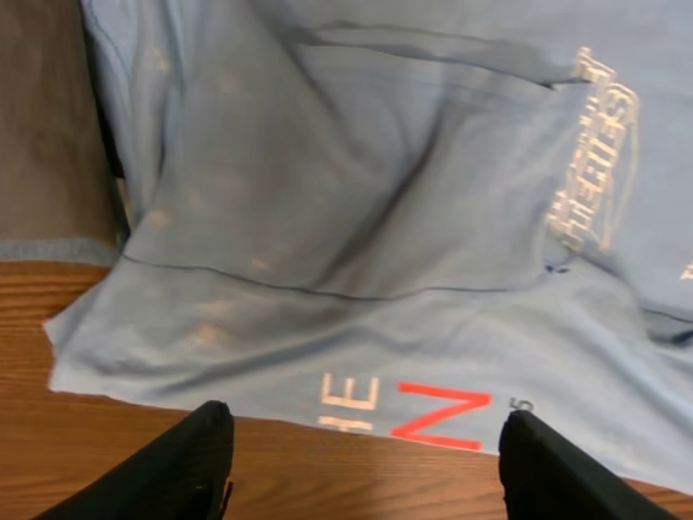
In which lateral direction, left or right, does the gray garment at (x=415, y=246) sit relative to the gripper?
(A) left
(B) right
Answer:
B
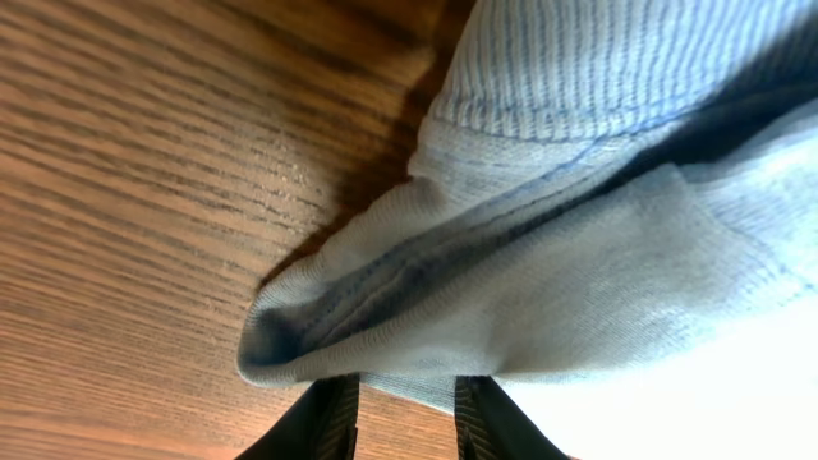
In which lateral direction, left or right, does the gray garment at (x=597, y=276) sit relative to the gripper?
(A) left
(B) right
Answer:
B
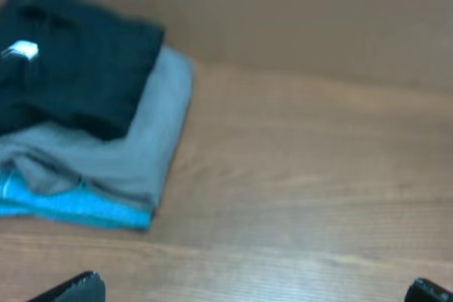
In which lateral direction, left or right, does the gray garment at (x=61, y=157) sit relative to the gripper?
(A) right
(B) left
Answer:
B
